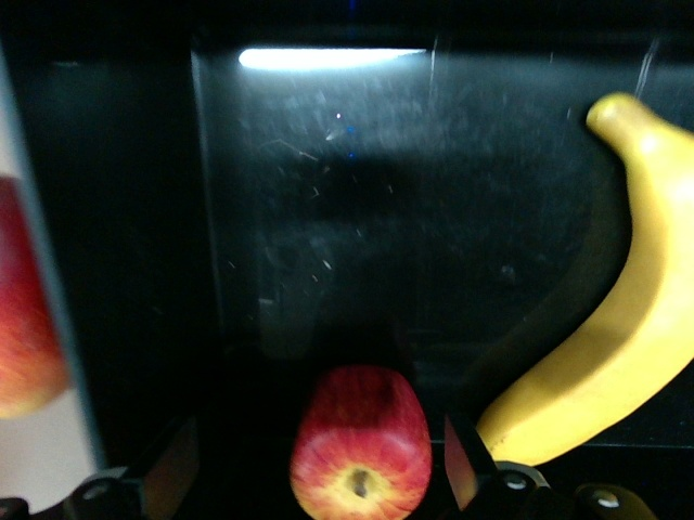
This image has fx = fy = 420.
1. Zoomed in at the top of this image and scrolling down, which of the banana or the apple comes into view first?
The banana.
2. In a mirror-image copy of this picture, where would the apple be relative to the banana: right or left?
Right.
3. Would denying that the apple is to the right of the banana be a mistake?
No.
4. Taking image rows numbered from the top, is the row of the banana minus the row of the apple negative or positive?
Negative.
